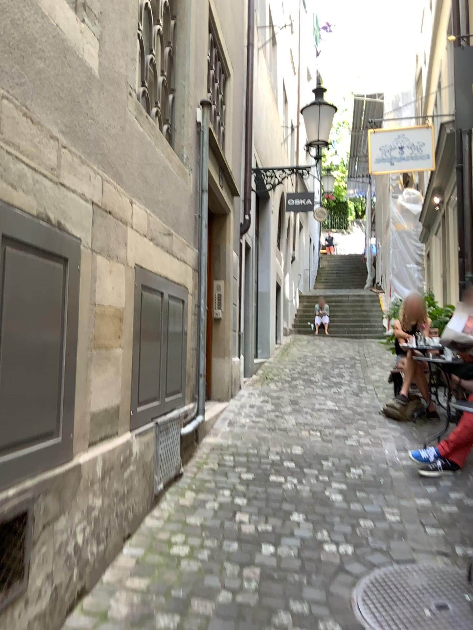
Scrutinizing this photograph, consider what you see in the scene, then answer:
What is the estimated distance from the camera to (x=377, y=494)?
10.9ft

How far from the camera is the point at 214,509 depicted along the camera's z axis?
9.80ft

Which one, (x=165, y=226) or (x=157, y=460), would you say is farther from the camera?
(x=165, y=226)

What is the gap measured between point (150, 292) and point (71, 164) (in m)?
1.13

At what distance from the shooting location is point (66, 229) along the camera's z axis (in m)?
1.98

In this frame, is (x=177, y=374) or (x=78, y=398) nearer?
(x=78, y=398)

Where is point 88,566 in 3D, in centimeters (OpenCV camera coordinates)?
(-61, 104, 214)

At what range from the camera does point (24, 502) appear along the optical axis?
66.0 inches

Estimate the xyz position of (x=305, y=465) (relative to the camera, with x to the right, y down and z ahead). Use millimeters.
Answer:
(493, 1104, 3795)

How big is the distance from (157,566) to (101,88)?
2151 millimetres

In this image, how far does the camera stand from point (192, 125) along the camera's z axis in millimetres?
4227

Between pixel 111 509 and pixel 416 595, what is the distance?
139 centimetres

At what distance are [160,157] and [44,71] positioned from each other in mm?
1418

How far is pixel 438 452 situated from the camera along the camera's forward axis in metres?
3.66

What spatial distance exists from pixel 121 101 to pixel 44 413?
1577mm

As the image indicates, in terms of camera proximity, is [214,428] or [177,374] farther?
[214,428]

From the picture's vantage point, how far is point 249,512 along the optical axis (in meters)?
2.98

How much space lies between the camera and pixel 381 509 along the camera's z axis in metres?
3.10

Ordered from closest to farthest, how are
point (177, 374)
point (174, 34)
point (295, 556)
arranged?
point (295, 556) → point (177, 374) → point (174, 34)

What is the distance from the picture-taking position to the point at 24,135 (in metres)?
1.70

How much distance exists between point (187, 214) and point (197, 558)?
7.83 feet

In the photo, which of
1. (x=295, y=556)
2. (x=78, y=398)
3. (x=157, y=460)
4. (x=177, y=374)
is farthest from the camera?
(x=177, y=374)

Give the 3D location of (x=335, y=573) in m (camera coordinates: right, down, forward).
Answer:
(0.45, 1.20, 2.40)
